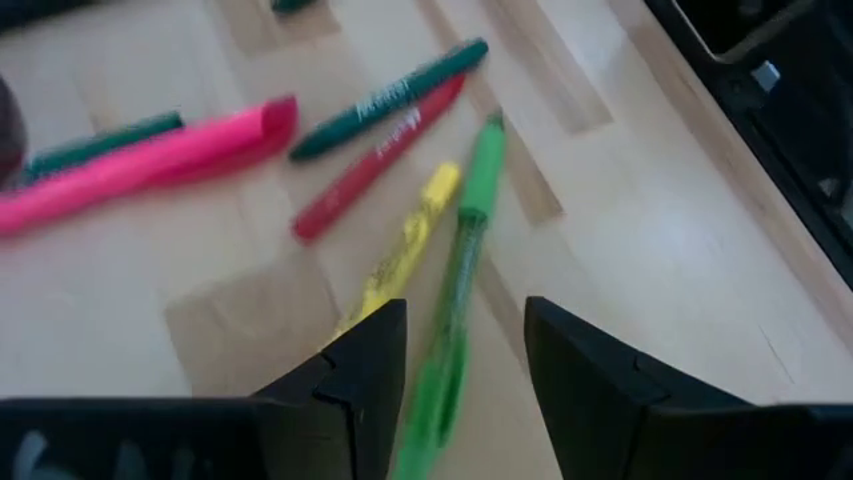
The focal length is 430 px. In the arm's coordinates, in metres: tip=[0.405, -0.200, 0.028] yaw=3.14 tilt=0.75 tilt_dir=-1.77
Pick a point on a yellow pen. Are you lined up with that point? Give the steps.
Yellow pen: pixel (401, 247)
Where the gripper would land, going straight down: (448, 336)
Offset right in the image ≈ -0.016 m
Offset up in the image ≈ 0.027 m
Image right, in the arm's axes = (cos(yaw), sin(yaw)) = (cos(3.14), sin(3.14)) = (-1.000, 0.002)
Image up, in the arm's axes = (-sin(yaw), cos(yaw)) = (-0.002, -1.000)
Move = offset right · image right + offset up · image up = -0.016 · (-1.000, 0.002) + 0.027 · (-0.002, -1.000) = (0.016, -0.027) m
Target = tip + move = (0.405, -0.200) + (0.016, -0.027) = (0.421, -0.227) m
Length of the move = √(0.016² + (-0.027)²) = 0.031 m
Lined up (within 0.02 m)? 0.031 ≥ 0.02, so no
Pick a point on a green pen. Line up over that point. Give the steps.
Green pen: pixel (460, 260)
Where the gripper would land, going straight down: (448, 336)
Offset right in the image ≈ 0.004 m
Offset up in the image ≈ 0.024 m
Image right, in the arm's axes = (cos(yaw), sin(yaw)) = (cos(3.14), sin(3.14)) = (-1.000, 0.002)
Image up, in the arm's axes = (-sin(yaw), cos(yaw)) = (-0.002, -1.000)
Move = offset right · image right + offset up · image up = 0.004 · (-1.000, 0.002) + 0.024 · (-0.002, -1.000) = (-0.004, -0.024) m
Target = tip + move = (0.405, -0.200) + (-0.004, -0.024) = (0.401, -0.224) m
Length of the move = √((-0.004)² + (-0.024)²) = 0.024 m
Lined up before moving (within 0.02 m)? 0.024 ≥ 0.02, so no
